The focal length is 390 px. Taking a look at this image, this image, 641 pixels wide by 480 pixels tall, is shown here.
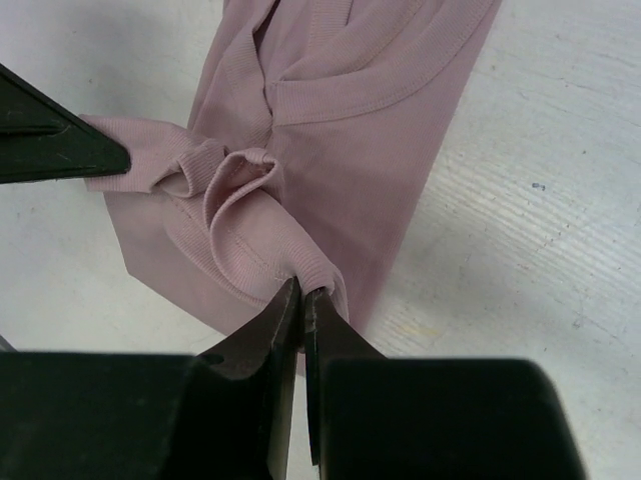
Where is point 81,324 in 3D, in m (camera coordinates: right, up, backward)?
(-0.212, -0.070, -0.344)

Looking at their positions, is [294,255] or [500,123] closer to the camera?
[294,255]

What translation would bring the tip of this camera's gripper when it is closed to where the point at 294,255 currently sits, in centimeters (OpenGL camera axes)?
(-0.3, 1.3, 0.2)

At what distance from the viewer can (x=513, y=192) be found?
0.718ft

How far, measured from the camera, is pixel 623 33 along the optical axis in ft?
0.65

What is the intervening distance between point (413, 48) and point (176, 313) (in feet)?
0.82

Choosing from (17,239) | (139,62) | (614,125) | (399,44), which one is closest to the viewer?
(614,125)

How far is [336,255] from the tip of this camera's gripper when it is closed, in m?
0.10

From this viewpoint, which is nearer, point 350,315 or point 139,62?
point 350,315

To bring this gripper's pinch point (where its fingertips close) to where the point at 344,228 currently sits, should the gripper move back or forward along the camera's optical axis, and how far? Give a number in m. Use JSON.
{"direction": "forward", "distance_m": 0.101}

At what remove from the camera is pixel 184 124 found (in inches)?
11.67

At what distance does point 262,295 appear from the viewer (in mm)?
160

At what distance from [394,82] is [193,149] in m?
0.12

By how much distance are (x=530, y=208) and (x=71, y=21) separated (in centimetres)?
39.2

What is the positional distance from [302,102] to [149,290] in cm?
19.1

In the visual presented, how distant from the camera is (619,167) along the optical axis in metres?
0.20

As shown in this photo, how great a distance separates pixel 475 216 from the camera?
0.743 feet

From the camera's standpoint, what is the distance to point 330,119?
248 millimetres

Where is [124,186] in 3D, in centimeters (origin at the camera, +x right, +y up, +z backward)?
(-10.9, 3.3, -21.7)

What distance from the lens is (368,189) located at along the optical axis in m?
0.24

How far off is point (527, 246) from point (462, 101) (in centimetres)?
9.1

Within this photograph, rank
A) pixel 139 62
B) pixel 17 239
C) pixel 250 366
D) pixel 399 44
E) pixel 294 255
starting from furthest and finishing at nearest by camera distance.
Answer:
pixel 17 239 > pixel 139 62 > pixel 399 44 > pixel 294 255 > pixel 250 366

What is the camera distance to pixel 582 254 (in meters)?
0.21

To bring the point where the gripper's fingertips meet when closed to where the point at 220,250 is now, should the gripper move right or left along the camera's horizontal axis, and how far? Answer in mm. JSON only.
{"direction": "left", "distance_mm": 37}

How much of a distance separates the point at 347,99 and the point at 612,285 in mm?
181

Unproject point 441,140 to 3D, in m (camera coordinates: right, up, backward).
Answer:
(0.071, 0.062, -0.231)

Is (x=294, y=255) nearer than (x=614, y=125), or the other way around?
(x=294, y=255)
